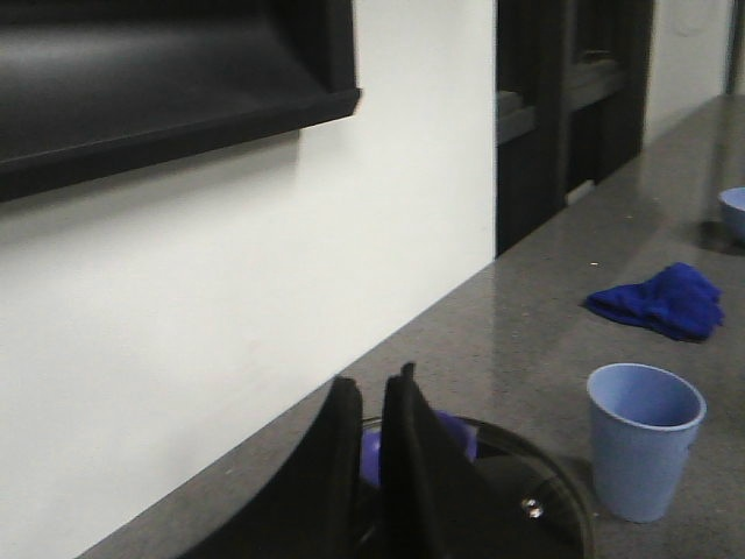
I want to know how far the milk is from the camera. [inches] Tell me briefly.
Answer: I can't spot any milk.
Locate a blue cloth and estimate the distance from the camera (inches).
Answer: (659, 302), 29.0 in
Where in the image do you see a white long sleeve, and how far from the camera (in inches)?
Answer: I'd need a view that shows the white long sleeve, and this one doesn't.
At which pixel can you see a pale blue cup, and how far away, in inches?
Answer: (644, 440), 16.6 in
